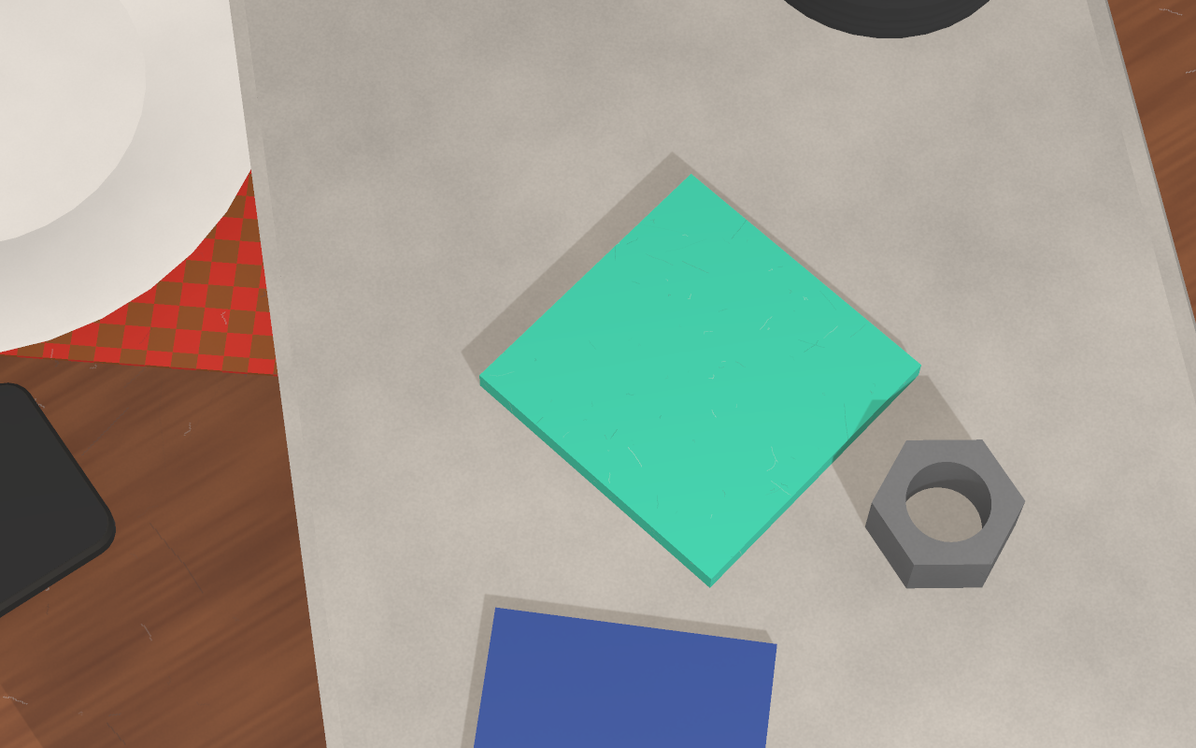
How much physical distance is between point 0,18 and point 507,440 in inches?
16.70

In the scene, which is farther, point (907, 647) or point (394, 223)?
point (394, 223)

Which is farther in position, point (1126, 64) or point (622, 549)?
point (1126, 64)

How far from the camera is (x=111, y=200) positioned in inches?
40.17

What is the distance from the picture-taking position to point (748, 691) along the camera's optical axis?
680mm

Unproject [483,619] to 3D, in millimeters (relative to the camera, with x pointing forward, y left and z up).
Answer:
(690, 28, -59)

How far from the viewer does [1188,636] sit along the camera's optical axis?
69.0 cm

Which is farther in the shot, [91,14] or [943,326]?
[91,14]

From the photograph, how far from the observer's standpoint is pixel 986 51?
2.478 feet

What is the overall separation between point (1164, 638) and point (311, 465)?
8.36 inches

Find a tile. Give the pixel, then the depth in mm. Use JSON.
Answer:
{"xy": [700, 379], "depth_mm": 709}

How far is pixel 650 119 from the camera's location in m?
0.746

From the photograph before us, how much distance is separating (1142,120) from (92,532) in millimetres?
408

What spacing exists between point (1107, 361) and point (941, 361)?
42 millimetres

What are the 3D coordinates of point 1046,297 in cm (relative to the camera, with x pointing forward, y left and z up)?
(72.6, -11.4, 1.9)

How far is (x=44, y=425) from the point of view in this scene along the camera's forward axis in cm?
98.5

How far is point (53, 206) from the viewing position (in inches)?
40.25

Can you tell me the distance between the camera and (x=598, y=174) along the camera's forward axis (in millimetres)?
739
